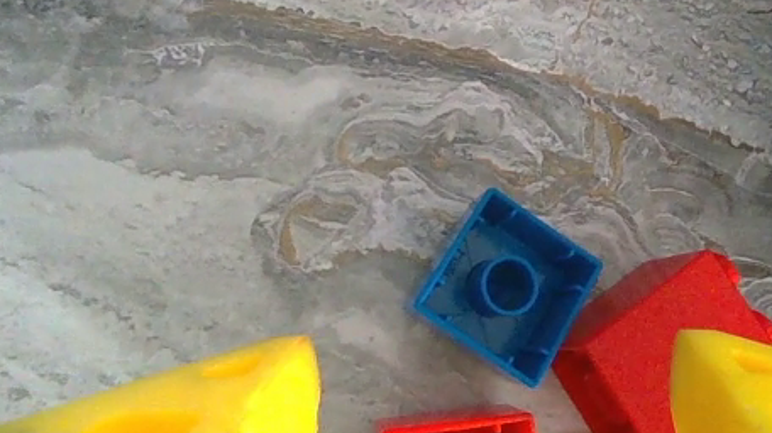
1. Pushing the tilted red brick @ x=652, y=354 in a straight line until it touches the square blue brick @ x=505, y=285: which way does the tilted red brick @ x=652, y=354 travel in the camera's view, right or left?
left
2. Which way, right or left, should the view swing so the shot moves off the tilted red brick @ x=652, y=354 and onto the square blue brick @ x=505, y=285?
left
